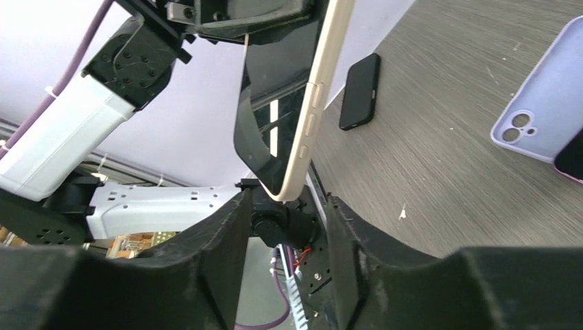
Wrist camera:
The depth at the spot at pixel (236, 235) is 11 cm.
Comparing the spot at pixel (391, 85) with the spot at pixel (275, 177), the nearer to the camera is the spot at pixel (275, 177).
The distance from the camera to the spot at pixel (371, 301) is 7 cm.
The camera sees the spot at pixel (392, 104) at a depth of 49 cm.
From the camera, the spot at pixel (337, 174) is more distant than the spot at pixel (257, 67) by 36 cm.
The distance of the spot at pixel (337, 174) from the spot at pixel (371, 301) is about 47 cm.
